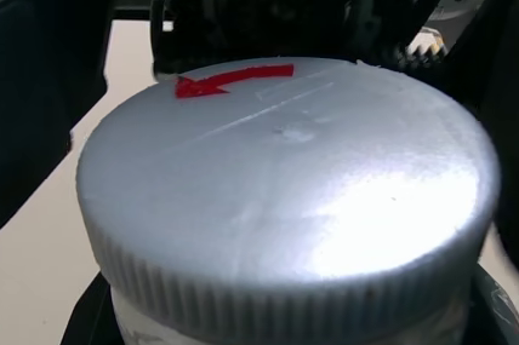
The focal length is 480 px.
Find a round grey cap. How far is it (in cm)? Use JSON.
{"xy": [308, 210], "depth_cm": 6.2}
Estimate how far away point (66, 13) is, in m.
0.10
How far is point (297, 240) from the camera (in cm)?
5.9
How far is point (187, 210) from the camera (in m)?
0.06
